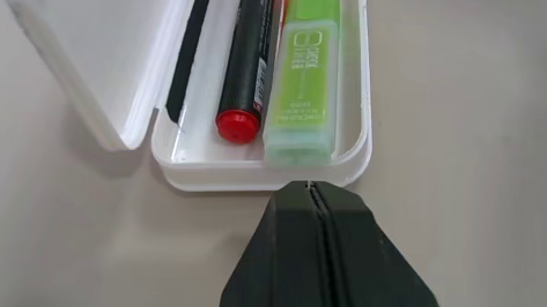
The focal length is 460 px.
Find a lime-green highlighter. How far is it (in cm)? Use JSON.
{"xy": [300, 125], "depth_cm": 16.8}
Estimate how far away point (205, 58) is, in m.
0.225
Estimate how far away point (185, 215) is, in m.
0.180
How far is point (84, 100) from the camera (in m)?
0.142
